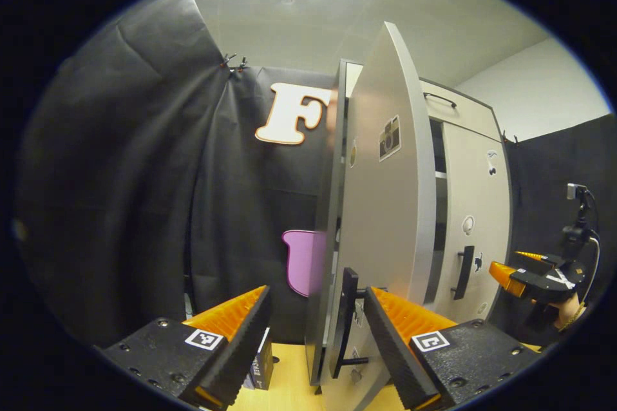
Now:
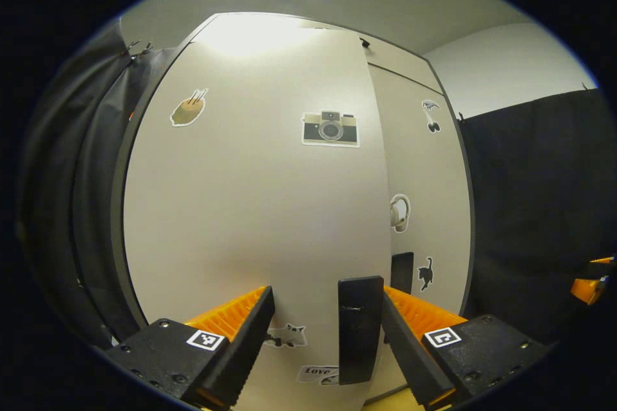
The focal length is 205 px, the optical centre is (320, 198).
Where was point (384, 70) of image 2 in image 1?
[465, 129]
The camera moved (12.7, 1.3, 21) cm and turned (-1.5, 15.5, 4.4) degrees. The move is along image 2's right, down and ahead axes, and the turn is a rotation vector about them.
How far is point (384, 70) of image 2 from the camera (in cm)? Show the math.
Match in image 1: (465, 129)
Lens distortion: too large to triangulate
Estimated depth ≈ 28.0 cm
